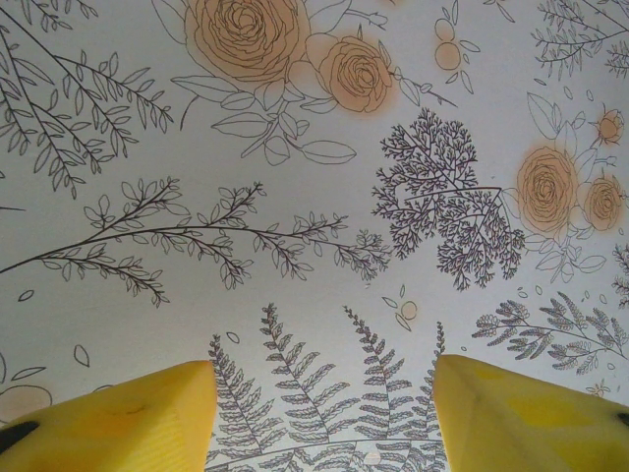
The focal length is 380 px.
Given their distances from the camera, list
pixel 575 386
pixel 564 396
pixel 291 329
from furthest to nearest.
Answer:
1. pixel 575 386
2. pixel 291 329
3. pixel 564 396

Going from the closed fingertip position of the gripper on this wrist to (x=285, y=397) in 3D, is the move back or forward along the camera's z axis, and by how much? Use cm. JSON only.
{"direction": "forward", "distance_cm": 3.8}

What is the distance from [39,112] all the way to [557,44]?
0.681 ft

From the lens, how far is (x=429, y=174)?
0.496ft

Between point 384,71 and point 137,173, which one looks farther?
point 384,71

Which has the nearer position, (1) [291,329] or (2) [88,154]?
(2) [88,154]

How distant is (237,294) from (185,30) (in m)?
0.083

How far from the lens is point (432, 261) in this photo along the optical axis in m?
0.153

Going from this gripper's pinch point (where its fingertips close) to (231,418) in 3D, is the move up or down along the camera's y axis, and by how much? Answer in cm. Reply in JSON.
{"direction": "down", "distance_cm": 2.5}

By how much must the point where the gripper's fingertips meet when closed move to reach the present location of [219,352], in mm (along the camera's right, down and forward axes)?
(-33, 3, 29)

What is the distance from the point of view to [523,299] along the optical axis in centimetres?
17.3

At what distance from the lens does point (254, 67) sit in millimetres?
124

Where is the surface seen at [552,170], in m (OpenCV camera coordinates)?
(0.110, -0.031, 0.177)

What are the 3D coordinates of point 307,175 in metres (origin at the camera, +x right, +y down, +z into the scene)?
(-0.004, -0.021, 0.132)

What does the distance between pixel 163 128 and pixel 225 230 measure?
0.117 ft

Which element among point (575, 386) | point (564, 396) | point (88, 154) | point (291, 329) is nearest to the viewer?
point (564, 396)

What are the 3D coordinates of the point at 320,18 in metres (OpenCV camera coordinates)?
(0.001, -0.076, 0.132)

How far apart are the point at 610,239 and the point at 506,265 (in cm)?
7.3

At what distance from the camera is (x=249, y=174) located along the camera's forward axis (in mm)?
125

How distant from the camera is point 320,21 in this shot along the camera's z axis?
13.2 centimetres

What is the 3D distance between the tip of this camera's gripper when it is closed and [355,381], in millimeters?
53

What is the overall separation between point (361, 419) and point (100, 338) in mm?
94

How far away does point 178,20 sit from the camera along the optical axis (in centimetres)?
11.5

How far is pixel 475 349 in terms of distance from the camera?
0.163 m

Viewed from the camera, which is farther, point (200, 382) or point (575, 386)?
point (575, 386)

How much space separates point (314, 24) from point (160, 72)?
0.054m

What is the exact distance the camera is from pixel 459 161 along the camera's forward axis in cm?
15.6
